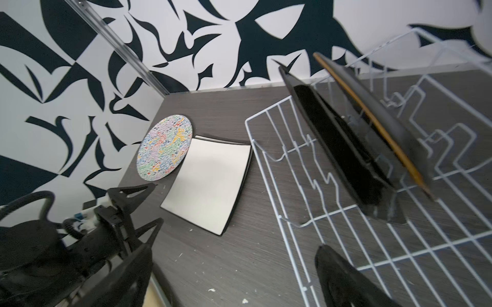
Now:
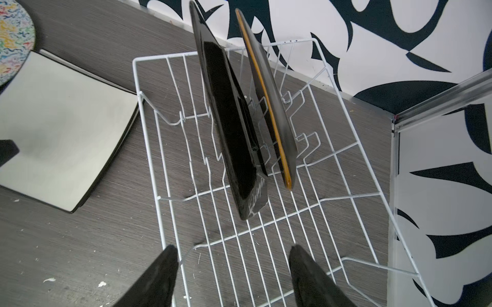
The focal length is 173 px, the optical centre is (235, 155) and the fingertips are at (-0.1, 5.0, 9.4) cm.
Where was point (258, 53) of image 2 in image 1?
[343, 74]
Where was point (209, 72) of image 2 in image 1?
[304, 106]
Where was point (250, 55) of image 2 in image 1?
[336, 79]
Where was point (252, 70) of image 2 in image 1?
[343, 91]
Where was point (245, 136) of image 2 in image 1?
[353, 151]
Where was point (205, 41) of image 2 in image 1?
[294, 86]
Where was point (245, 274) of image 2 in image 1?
out of view
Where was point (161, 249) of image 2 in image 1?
[288, 275]
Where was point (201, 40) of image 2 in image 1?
[291, 86]
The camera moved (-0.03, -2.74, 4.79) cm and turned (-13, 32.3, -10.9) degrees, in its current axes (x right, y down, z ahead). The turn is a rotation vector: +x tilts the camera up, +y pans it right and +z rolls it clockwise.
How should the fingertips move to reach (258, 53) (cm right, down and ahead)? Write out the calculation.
Match in image 1: (343, 74)
Lens distortion: small
Without the rotation = (343, 74) rotated by (13, -32.3, 10.9) degrees = (255, 53)
Parallax in x = 255 - 258 = -3 px, too small to triangulate
Estimated depth ≈ 18.3 cm
Right of the camera ≈ 2.5 cm
Down from the camera ≈ -10.2 cm
From the fingertips = (right, down, depth) - fingertips = (2.5, -10.2, 18.3) - (-0.1, 5.0, 9.4) = (2.6, -15.2, 8.9) cm
Between the fingers? no
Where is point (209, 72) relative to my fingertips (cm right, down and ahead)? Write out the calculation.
Match in image 1: (304, 106)
Lens distortion: small
Without the rotation = (304, 106) rotated by (13, -32.3, 10.9) degrees = (216, 70)
Parallax in x = 216 - 209 = 7 px, too small to triangulate
Estimated depth ≈ 15.5 cm
Right of the camera ≈ -2.3 cm
Down from the camera ≈ -7.0 cm
From the fingertips = (right, down, depth) - fingertips = (-2.3, -7.0, 15.5) - (-0.1, 5.0, 9.4) = (-2.2, -12.0, 6.1) cm
Between the fingers? no
